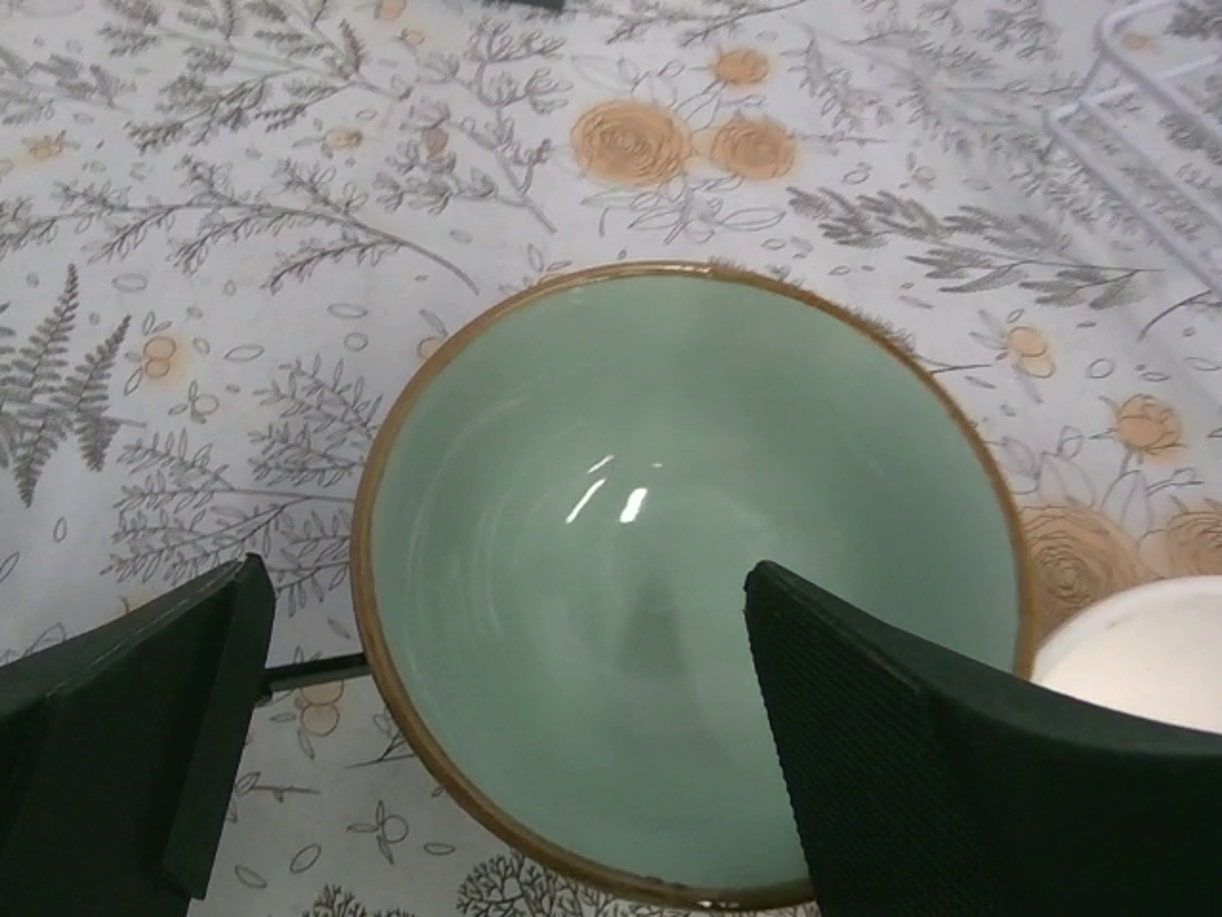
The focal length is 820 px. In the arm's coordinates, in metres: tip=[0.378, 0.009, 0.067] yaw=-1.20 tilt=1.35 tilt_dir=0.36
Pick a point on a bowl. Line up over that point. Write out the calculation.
Bowl: at (669, 428)
Where the gripper would land: (500, 626)
Offset right in the image ≈ 0.041 m
Offset up in the image ≈ 0.046 m
Image right, in the arm's axes = (cos(yaw), sin(yaw)) = (cos(-1.20), sin(-1.20)) = (0.362, -0.932)
Image up, in the arm's axes = (-sin(yaw), cos(yaw)) = (0.932, 0.362)
Move = offset right × image right + offset up × image up = 0.041 × (0.362, -0.932) + 0.046 × (0.932, 0.362) = (0.058, -0.022) m
New position = tip + move = (0.378, 0.009) + (0.058, -0.022) = (0.436, -0.013) m
Distance to move = √(0.058² + (-0.022)²) = 0.062 m
Lined up already (within 0.02 m)? 0.062 ≥ 0.02, so no
